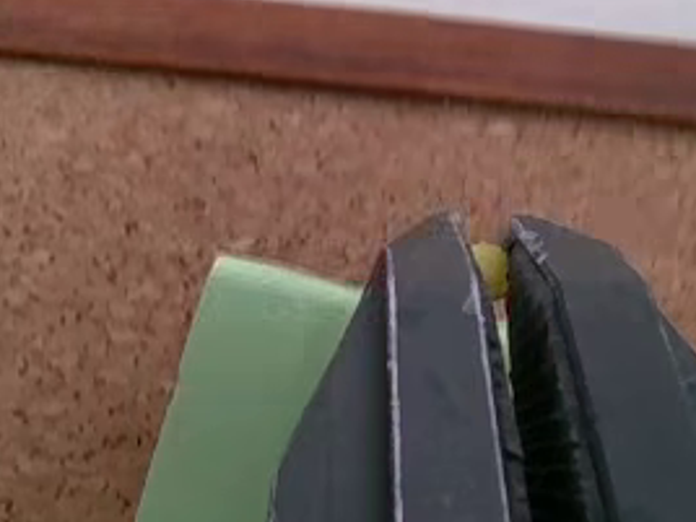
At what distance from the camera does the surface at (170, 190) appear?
Approximately 139 mm.
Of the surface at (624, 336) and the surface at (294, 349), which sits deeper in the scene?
That's the surface at (294, 349).
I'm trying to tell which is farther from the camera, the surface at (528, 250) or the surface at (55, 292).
The surface at (55, 292) is the more distant one.
